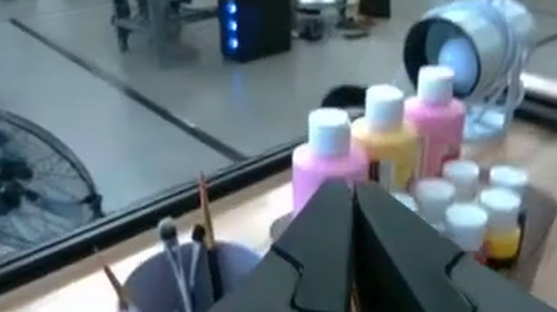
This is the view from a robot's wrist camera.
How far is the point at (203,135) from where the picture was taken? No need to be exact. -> approximately 279cm
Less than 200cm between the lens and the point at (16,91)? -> no
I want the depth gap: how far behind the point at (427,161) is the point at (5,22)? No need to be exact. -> approximately 443cm
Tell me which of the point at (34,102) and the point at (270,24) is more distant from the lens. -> the point at (270,24)
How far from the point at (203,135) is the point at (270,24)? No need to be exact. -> approximately 142cm
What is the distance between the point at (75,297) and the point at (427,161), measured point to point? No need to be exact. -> approximately 30cm
